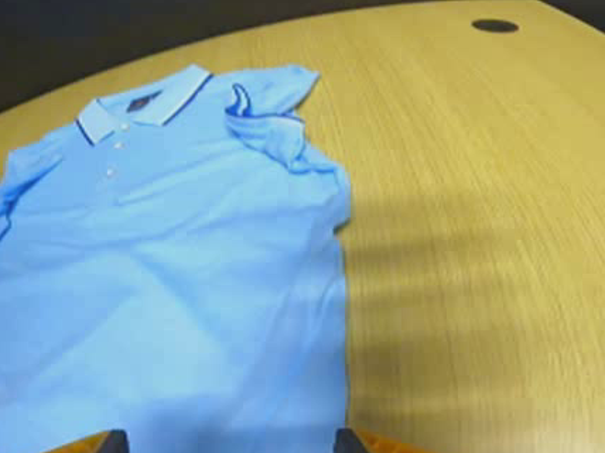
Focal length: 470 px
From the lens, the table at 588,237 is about 11 in away.
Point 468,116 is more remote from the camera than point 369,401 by 6 in.
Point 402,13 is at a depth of 23 in.
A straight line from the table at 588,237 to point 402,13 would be 18 in long.
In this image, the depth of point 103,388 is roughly 10 in.
